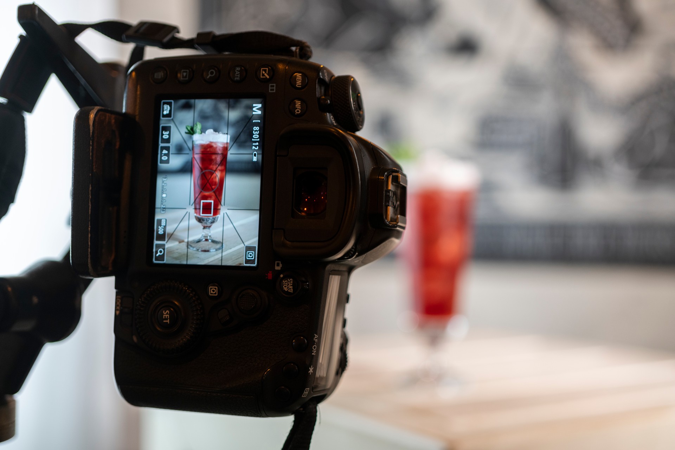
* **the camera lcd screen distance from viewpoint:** 37.1 cm
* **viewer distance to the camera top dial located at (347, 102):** 36.9 cm
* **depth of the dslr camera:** 36.6 cm
